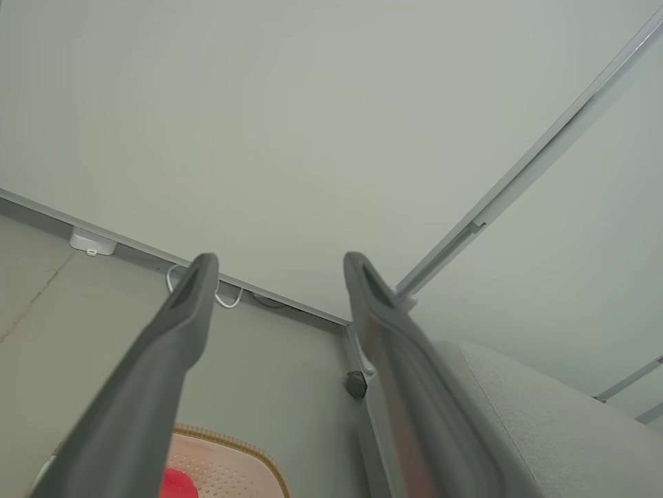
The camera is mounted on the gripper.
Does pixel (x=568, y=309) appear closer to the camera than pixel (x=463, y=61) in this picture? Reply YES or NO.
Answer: NO
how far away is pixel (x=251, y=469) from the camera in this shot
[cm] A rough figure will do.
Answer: 46
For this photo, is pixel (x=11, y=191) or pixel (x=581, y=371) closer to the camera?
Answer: pixel (x=11, y=191)
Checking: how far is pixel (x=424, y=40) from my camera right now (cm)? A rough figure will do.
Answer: 60
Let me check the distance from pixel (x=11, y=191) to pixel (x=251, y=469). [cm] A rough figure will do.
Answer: 69
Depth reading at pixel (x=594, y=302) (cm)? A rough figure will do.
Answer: 112
